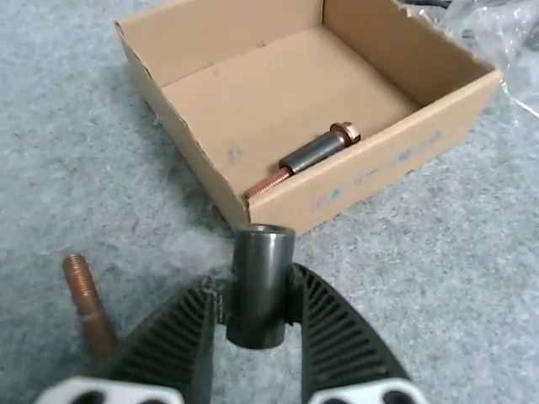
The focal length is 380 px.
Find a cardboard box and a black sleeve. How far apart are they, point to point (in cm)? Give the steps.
Cardboard box: pixel (194, 59), depth ≈ 25.7 cm
Black sleeve: pixel (258, 274), depth ≈ 11.9 cm
Offset in the image plane ≈ 13.0 cm
Depth offset = 25.7 − 11.9 = 13.8 cm
Straight-line distance = √(offset in the image plane² + depth offset²) = √(13.0² + 13.8²) = 19.0 cm
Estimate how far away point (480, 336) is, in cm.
17.1
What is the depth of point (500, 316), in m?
0.176
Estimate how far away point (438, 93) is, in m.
0.234
